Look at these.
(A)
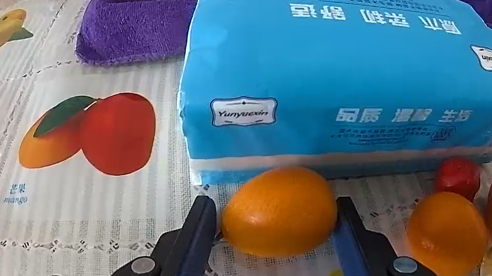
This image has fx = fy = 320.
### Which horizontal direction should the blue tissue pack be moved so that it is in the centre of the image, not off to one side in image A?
left

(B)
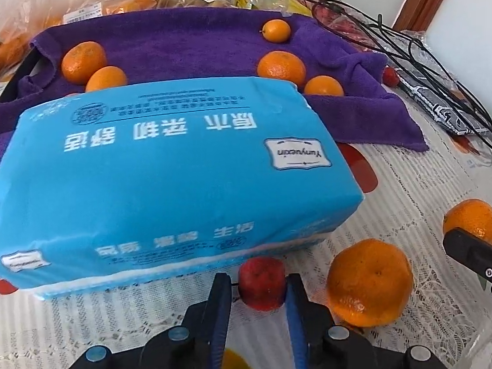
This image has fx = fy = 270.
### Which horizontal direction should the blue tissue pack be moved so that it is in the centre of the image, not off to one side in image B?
right

